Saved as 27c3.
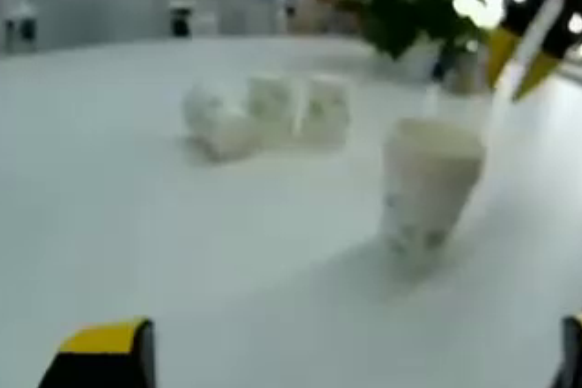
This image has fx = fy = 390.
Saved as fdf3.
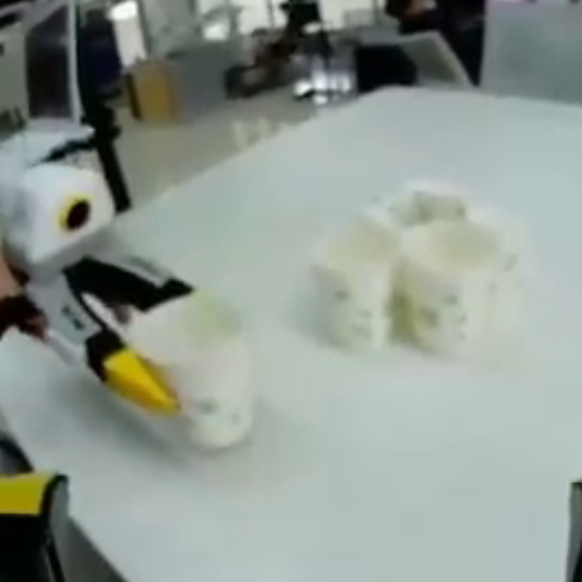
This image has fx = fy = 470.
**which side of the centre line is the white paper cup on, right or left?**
left

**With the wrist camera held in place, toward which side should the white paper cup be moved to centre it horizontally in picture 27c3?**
left

